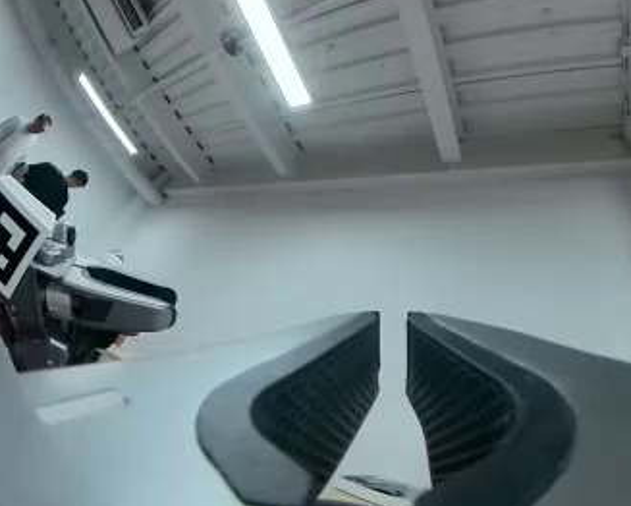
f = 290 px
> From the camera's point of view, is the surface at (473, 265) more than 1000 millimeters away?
Yep
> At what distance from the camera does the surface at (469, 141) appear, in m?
Approx. 1.876 meters
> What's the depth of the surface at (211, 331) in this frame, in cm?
Approx. 233.5 centimeters
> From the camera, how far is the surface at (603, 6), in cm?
Approx. 70.0 centimeters
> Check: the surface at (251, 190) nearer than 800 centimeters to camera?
Yep
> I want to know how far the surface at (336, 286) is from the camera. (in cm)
Approx. 196.1 centimeters
